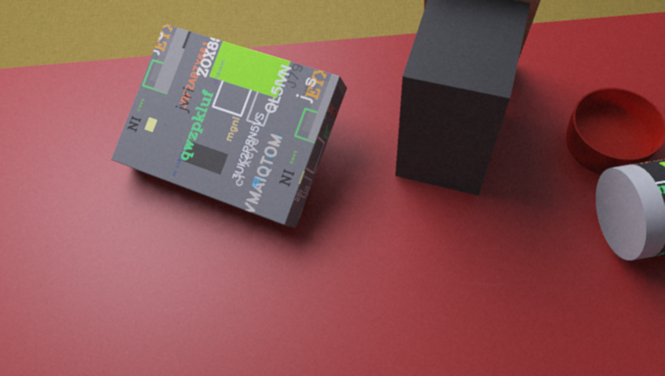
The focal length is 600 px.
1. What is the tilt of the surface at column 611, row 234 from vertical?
Around 0°
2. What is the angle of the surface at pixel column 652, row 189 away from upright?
Around 89°
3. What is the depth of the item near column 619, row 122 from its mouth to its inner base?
Around 0.023 m
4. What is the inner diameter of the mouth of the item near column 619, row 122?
Around 0.071 m
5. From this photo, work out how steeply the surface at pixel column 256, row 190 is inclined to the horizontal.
Around 24°
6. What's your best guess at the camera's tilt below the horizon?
Around 60°
